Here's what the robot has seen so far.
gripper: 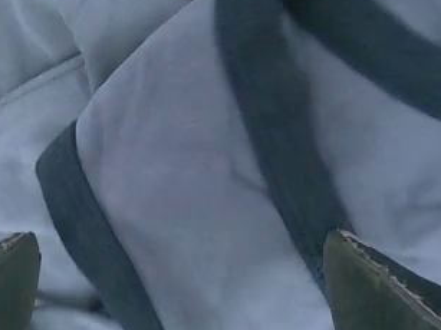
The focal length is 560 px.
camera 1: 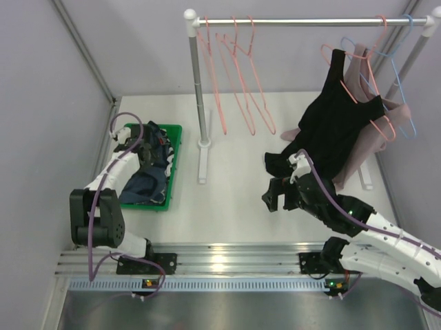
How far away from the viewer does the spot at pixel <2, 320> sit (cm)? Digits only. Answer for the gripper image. 11
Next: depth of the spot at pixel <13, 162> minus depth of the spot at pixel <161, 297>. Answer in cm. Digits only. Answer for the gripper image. 3
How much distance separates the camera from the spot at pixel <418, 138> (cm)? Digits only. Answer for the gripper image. 15
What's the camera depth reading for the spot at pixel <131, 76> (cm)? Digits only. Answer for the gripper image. 14
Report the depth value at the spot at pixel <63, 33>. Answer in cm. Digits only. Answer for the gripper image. 17
